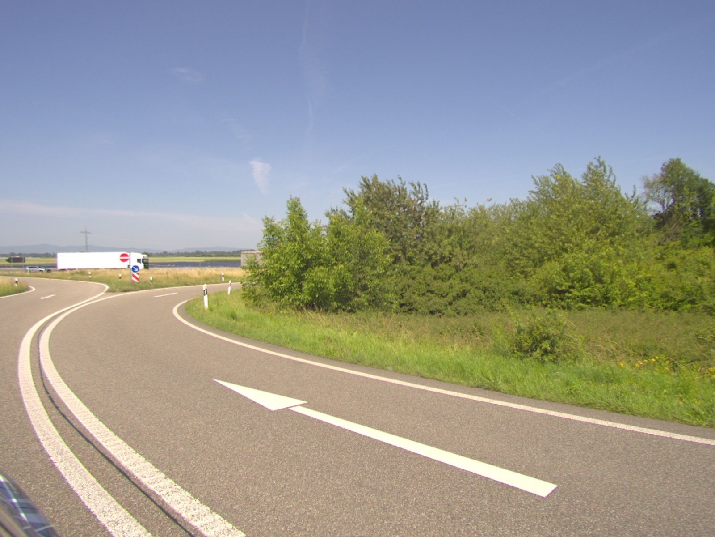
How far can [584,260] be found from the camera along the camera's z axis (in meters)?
20.6

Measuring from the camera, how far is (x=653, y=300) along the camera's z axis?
20.9 meters

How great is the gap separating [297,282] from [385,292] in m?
4.31

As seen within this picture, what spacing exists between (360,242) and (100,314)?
34.3 feet

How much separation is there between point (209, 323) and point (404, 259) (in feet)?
49.9

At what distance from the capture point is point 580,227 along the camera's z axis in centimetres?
2549

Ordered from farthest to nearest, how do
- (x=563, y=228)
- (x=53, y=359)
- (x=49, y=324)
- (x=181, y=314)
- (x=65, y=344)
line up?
(x=563, y=228) → (x=181, y=314) → (x=49, y=324) → (x=65, y=344) → (x=53, y=359)

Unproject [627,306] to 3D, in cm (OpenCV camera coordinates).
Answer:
(1188, 164, 1955)

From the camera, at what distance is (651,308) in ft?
64.3

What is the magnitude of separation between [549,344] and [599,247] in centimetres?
1652

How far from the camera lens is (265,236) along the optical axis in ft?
57.1

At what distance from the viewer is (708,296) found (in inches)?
708

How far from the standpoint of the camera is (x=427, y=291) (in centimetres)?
2304

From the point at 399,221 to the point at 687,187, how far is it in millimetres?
51965

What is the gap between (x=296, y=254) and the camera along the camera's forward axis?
17.5 m

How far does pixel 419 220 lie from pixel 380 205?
274 centimetres

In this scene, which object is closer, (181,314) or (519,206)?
(181,314)

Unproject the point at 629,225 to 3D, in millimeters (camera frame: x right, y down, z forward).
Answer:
(16134, -2483, 26339)

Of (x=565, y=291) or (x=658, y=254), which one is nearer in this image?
(x=565, y=291)

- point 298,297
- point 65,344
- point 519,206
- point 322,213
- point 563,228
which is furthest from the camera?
point 519,206

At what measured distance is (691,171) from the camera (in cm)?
5927

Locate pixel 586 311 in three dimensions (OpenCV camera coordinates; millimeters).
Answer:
(10356, 1883, 20029)

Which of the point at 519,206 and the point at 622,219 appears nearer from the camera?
the point at 622,219
